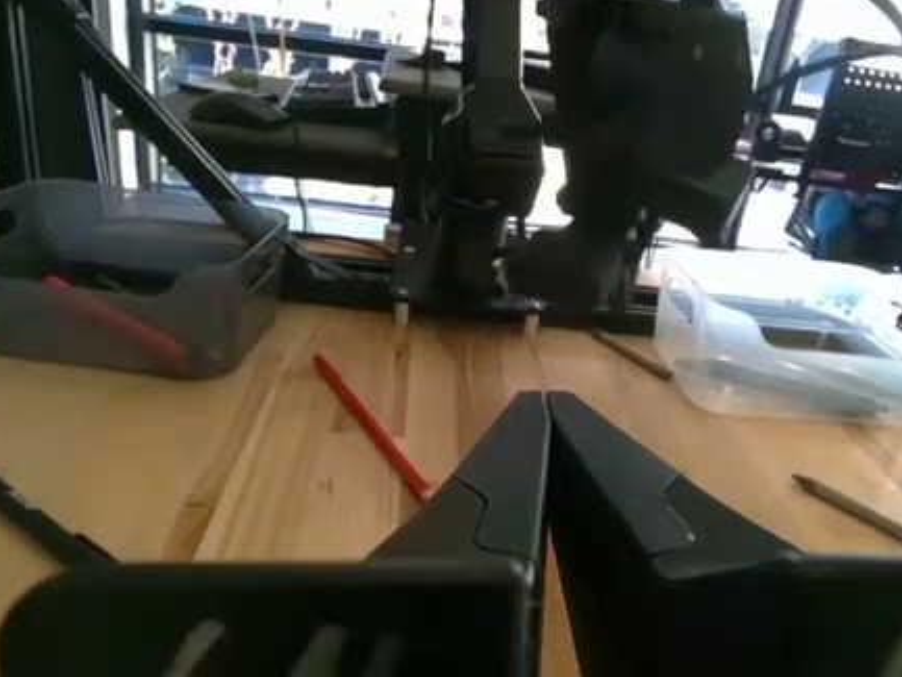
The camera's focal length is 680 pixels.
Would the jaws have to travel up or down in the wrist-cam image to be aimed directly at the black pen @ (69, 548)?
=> Down
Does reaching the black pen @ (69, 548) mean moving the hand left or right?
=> Left
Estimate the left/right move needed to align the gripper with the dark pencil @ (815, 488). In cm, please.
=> Right by 18.7 centimeters
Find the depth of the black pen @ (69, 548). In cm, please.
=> Approx. 28.2 centimeters
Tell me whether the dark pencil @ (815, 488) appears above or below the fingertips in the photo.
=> Below
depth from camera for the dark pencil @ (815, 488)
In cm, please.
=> Approx. 40.5 centimeters
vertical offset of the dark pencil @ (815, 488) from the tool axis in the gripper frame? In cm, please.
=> Down by 19.2 centimeters
